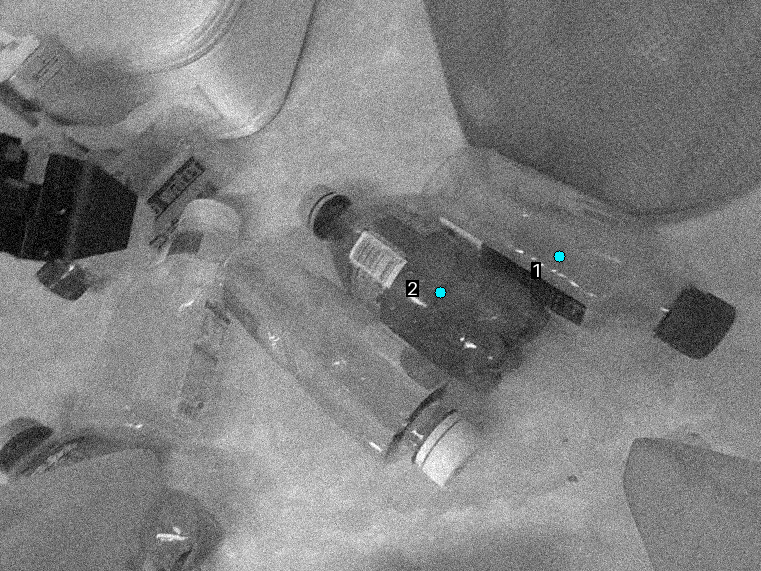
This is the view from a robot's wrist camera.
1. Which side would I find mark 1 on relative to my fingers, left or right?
right
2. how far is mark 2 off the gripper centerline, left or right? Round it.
1 inch right
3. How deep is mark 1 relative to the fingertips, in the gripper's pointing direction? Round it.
6 inches
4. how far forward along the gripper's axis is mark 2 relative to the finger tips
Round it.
5 inches
